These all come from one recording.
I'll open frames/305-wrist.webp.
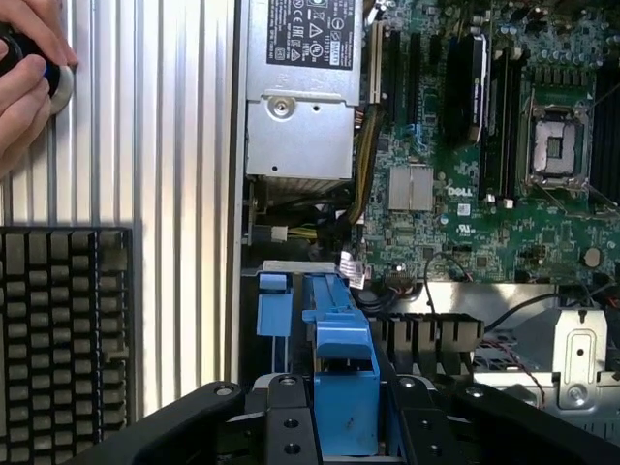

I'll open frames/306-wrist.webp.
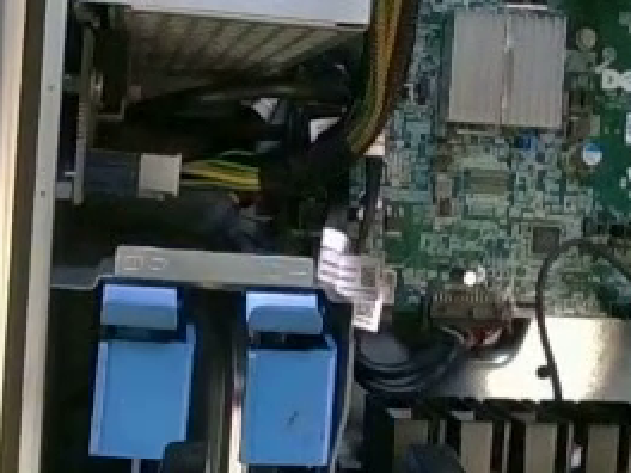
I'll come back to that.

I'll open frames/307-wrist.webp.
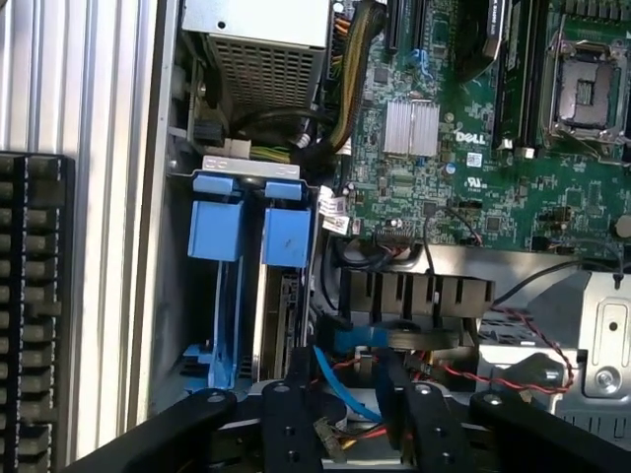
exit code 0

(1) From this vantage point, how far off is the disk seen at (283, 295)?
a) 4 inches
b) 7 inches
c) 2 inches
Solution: b
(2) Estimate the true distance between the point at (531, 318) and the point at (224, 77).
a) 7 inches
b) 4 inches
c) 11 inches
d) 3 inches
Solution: c
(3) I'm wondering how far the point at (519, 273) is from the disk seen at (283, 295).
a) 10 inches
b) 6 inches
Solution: a
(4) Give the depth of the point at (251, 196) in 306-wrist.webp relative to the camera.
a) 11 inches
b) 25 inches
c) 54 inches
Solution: a
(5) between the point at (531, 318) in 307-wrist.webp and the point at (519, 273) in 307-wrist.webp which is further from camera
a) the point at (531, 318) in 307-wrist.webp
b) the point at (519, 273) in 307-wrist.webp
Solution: b
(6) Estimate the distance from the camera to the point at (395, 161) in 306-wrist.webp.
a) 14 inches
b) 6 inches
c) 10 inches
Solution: a
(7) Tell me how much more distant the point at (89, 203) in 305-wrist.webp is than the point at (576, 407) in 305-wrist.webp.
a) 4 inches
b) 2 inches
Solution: b
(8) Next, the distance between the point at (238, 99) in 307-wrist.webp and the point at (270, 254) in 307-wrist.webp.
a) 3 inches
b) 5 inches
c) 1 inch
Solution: b
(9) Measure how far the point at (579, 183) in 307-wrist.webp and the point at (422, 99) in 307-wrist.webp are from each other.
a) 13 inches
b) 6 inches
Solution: b
